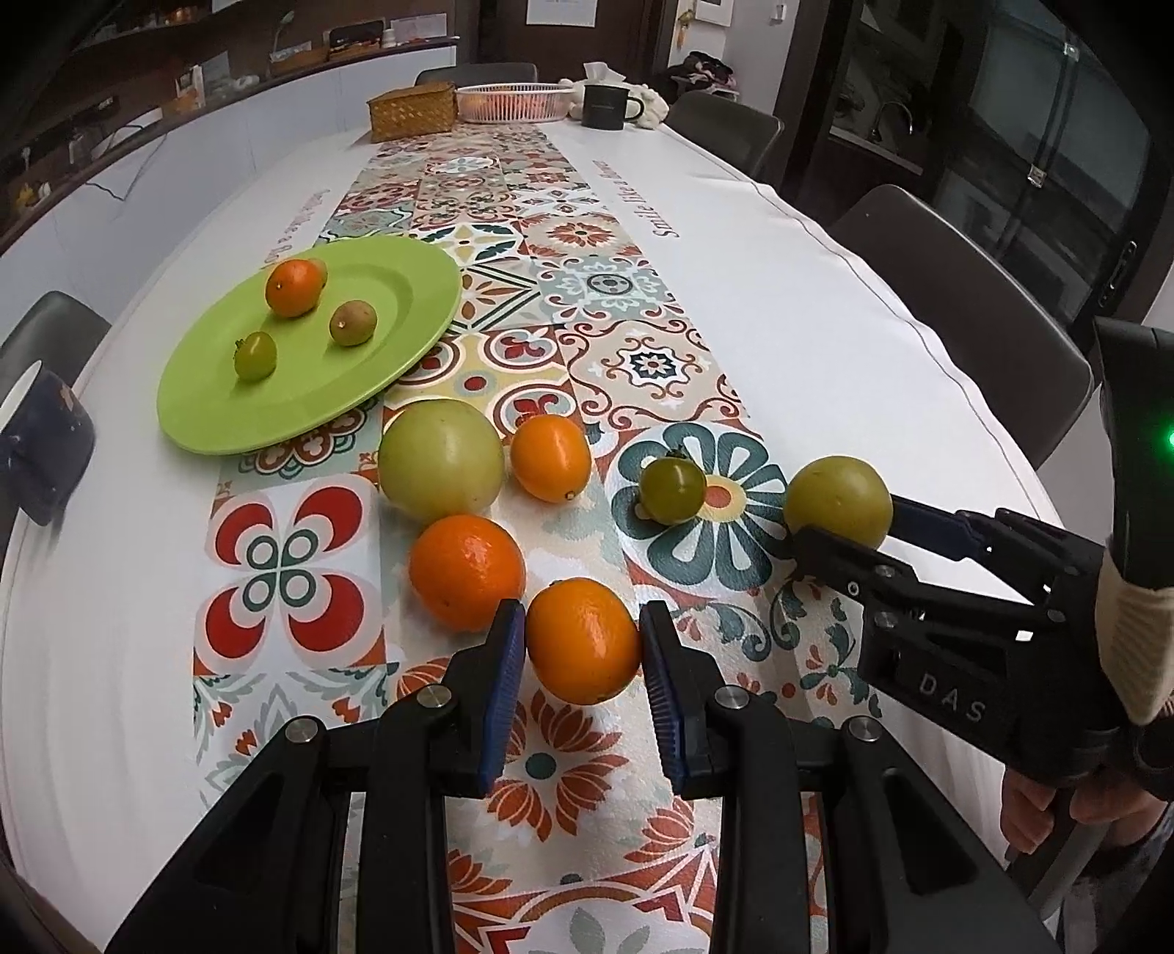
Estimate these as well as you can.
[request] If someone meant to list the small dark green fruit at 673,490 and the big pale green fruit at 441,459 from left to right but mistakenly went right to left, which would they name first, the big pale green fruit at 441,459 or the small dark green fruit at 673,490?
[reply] the small dark green fruit
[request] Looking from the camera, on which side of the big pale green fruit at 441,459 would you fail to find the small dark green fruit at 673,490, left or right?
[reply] left
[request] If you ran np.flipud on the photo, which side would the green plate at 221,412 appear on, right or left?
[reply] left
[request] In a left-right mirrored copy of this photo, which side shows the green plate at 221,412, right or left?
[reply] right
